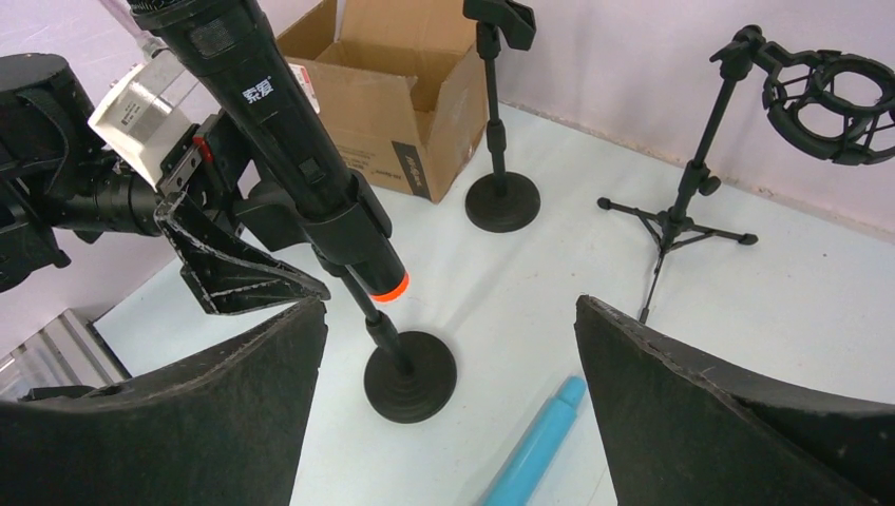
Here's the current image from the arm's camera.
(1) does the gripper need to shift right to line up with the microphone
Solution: No
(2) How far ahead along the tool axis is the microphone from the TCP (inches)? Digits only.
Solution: 3.9
